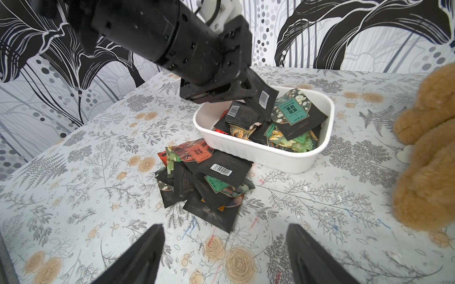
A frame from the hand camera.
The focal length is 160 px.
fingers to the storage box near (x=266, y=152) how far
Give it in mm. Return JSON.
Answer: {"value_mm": 172}
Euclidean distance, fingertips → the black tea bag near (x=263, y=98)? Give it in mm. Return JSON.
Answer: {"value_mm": 194}
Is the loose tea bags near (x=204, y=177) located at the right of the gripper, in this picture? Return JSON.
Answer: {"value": false}
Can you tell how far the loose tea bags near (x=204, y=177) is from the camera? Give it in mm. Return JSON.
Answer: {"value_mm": 271}
